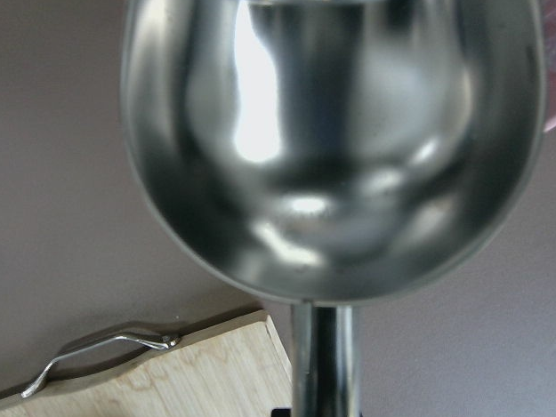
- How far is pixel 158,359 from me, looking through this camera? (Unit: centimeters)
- 26.1 cm.
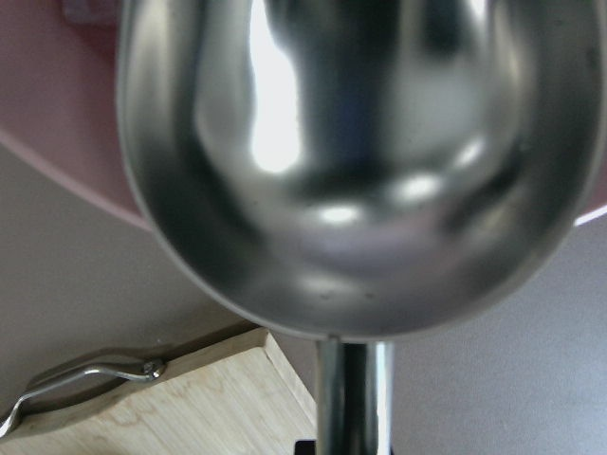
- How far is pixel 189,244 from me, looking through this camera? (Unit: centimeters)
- 9.5 cm.
